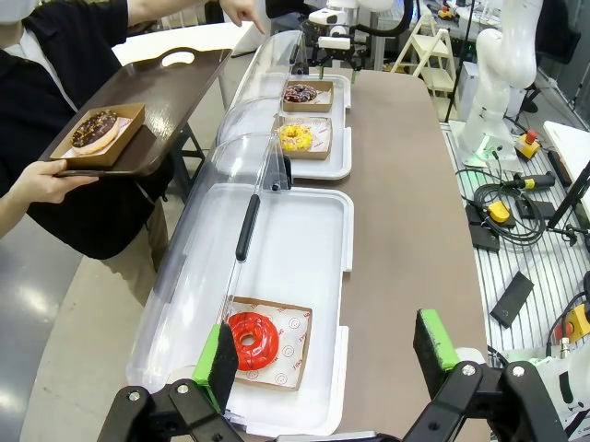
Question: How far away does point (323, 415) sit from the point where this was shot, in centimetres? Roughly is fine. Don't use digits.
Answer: Forty-two centimetres.

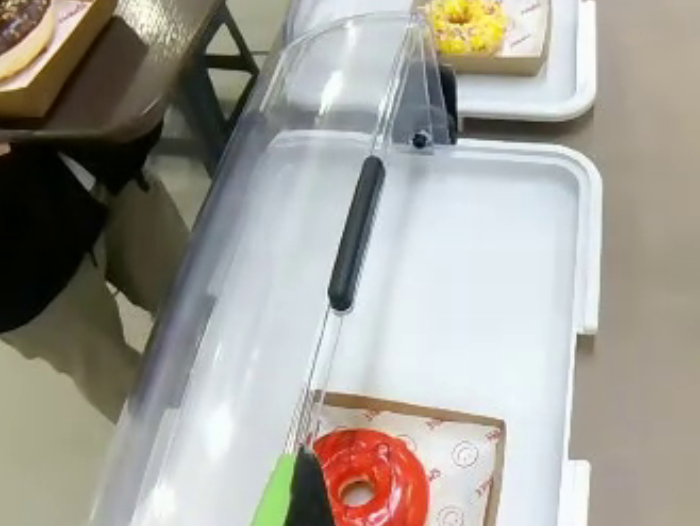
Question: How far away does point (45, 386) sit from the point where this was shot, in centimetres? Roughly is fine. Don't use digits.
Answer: One hundred sixty-six centimetres.

